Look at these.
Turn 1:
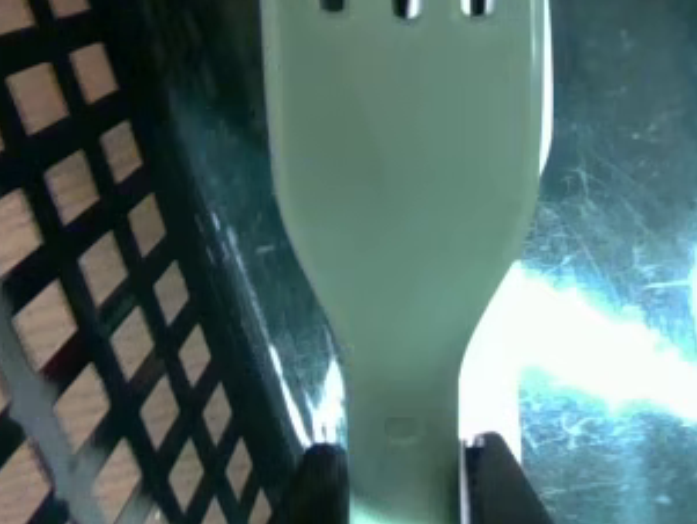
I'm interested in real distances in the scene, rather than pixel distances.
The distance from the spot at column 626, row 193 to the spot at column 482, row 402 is 5.3 cm.
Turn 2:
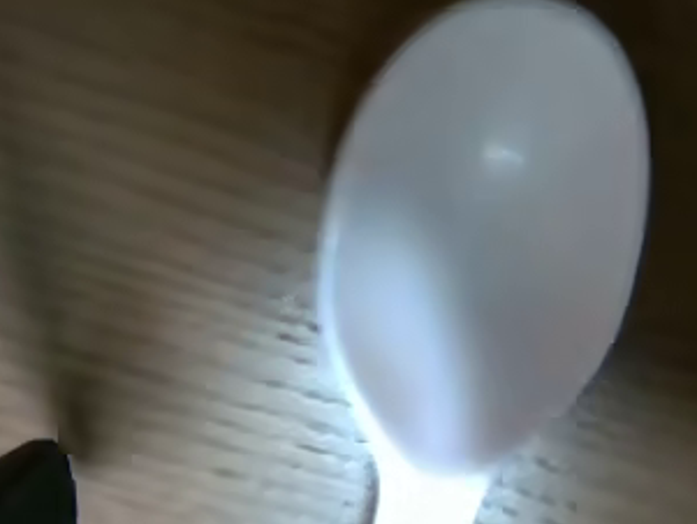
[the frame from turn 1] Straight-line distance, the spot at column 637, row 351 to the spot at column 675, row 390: 1.3 cm.
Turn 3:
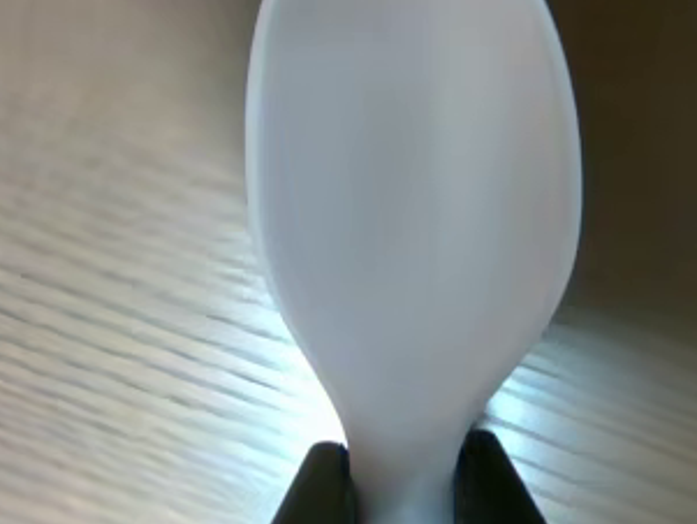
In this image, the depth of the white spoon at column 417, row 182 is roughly 9.7 cm.
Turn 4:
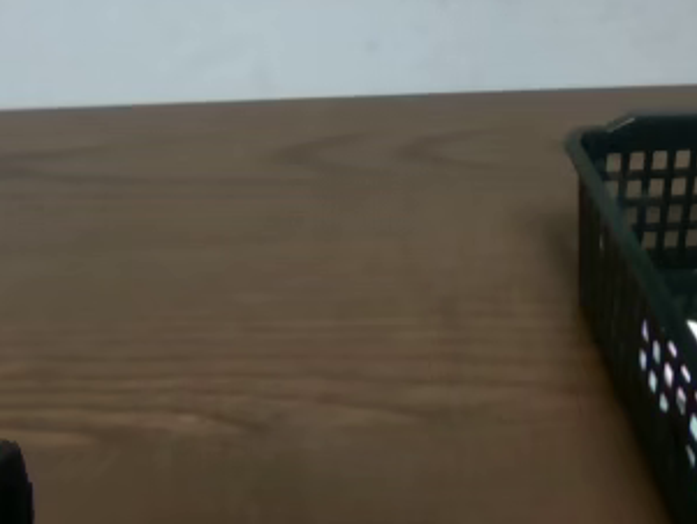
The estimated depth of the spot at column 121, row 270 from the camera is 43.3 cm.
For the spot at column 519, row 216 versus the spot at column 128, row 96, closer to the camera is the spot at column 519, row 216.
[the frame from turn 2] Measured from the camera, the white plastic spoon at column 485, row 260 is 8.3 cm away.
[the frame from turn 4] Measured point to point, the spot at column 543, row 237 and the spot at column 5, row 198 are 34.2 cm apart.
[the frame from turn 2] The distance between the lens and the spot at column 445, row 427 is 9.3 cm.
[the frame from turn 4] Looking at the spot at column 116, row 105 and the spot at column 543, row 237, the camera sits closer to the spot at column 543, row 237.
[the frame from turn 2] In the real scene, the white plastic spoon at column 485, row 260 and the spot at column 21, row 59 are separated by 5.5 cm, point to point.
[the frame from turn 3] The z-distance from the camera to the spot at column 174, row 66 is 10.7 cm.
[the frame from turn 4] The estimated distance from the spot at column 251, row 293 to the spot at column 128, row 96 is 28.2 cm.
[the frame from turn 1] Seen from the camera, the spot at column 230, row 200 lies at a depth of 14.5 cm.
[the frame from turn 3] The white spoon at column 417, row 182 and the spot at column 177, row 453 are 6.9 cm apart.
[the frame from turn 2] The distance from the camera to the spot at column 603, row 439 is 9.7 cm.
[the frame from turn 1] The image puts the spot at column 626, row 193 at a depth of 13.6 cm.
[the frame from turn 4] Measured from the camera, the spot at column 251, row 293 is 40.9 cm away.
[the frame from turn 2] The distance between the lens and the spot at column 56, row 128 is 8.8 cm.
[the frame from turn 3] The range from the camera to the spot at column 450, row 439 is 10.1 cm.
